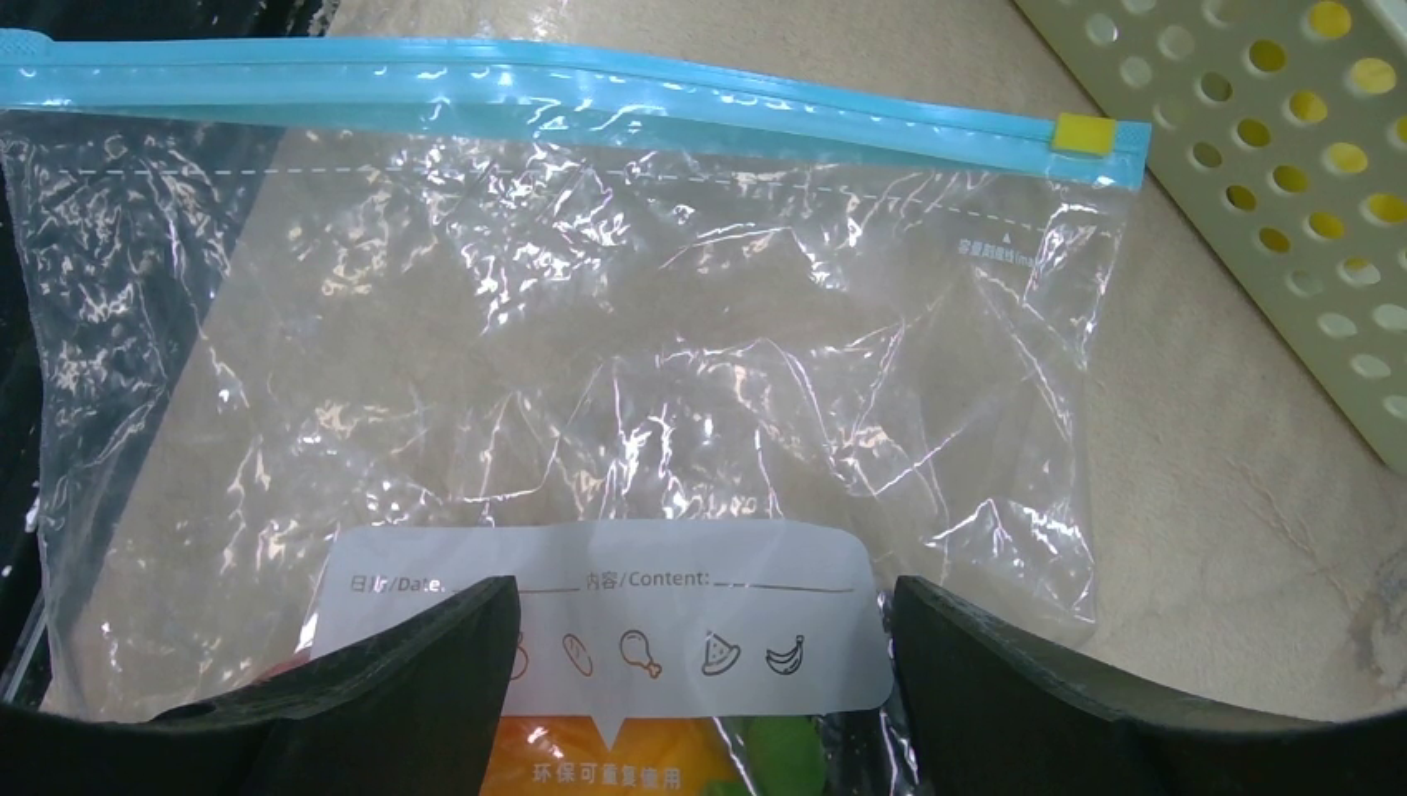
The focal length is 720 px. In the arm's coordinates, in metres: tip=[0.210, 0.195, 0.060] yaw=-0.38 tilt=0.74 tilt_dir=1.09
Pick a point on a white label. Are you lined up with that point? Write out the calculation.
White label: pixel (701, 617)
Going straight down, the gripper lands at: (704, 584)
Error right in the picture ~ -0.001 m
Error up in the picture ~ -0.006 m
Picture right, in the arm's axes = (cos(yaw), sin(yaw)) = (cos(-0.38), sin(-0.38)) = (0.929, -0.371)
Picture up, in the arm's axes = (-sin(yaw), cos(yaw)) = (0.371, 0.929)
Move = error right * picture right + error up * picture up = -0.001 * (0.929, -0.371) + (-0.006) * (0.371, 0.929) = (-0.003, -0.005) m
New position = tip + move = (0.210, 0.195) + (-0.003, -0.005) = (0.207, 0.190) m
Distance to move = sqrt((-0.003)**2 + (-0.005)**2) = 0.006 m
Lined up (within 0.02 m)? 0.006 < 0.02, so yes
